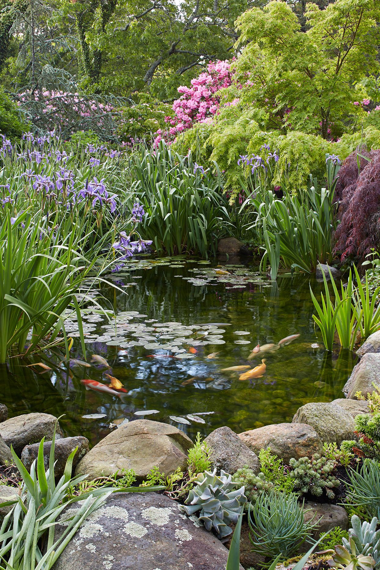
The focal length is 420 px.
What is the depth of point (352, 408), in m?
2.006
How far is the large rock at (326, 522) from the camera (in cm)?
137.5
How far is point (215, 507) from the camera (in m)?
1.314
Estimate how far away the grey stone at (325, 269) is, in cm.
493.0
